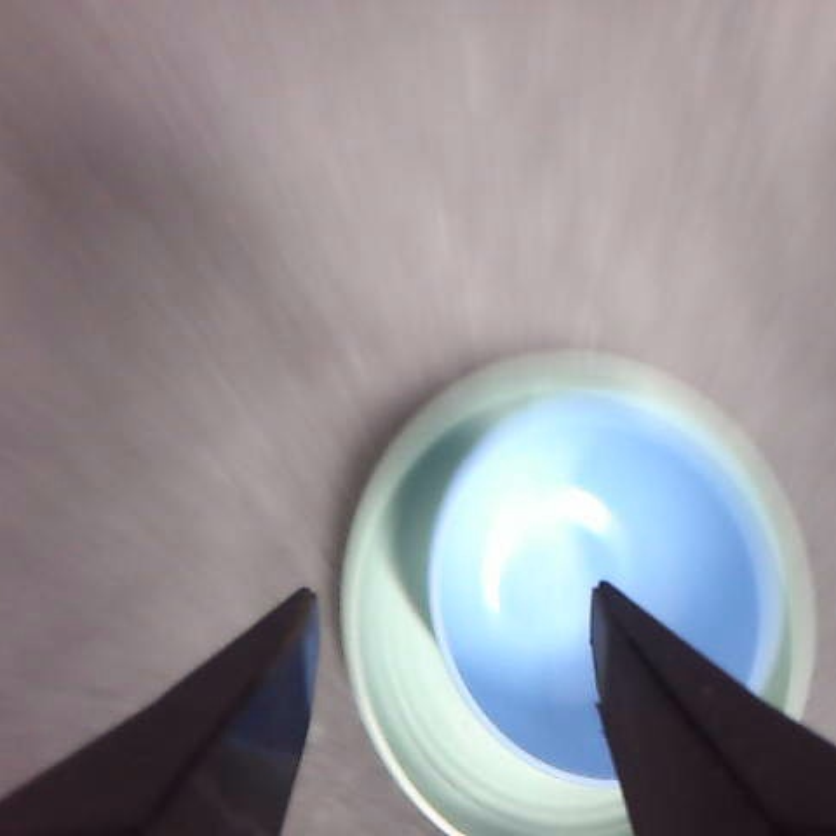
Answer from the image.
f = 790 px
Is the green plate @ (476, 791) beyond where the jaws end up after a 4 inches advance along their pointing direction?
A. Yes
B. No
-> A.
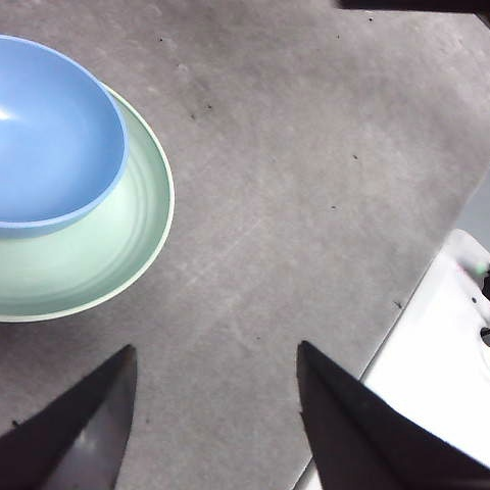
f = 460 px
Is the green plate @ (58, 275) beyond where the jaws end up after a 2.9 inches advance along their pointing direction?
A. No
B. Yes
-> B.
